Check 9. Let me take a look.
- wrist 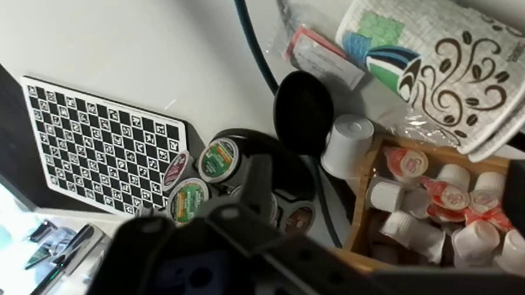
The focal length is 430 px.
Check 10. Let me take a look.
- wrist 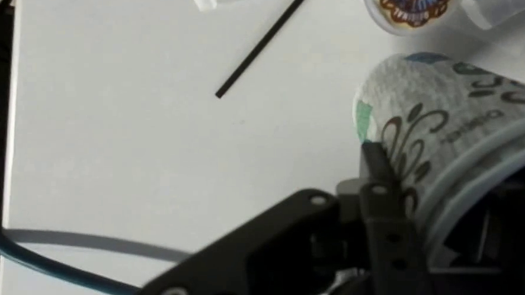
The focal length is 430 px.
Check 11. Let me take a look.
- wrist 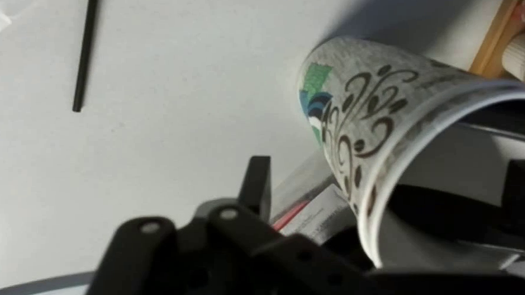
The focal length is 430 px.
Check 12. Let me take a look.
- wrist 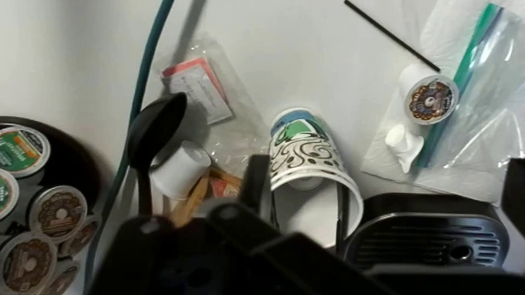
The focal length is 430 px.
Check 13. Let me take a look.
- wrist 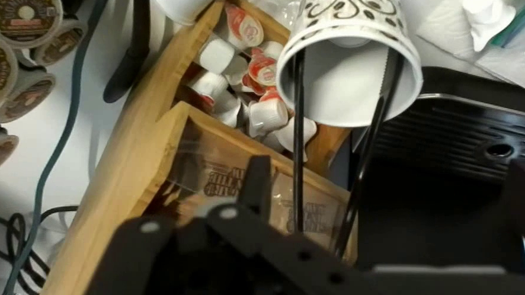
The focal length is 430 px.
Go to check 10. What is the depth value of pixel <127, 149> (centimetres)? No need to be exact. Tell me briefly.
About 25 cm.

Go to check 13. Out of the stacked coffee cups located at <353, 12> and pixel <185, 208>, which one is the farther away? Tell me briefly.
That's pixel <185, 208>.

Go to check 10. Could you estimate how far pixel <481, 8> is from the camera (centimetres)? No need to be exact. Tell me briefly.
Roughly 22 cm.

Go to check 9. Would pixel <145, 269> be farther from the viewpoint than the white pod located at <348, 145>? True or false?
False

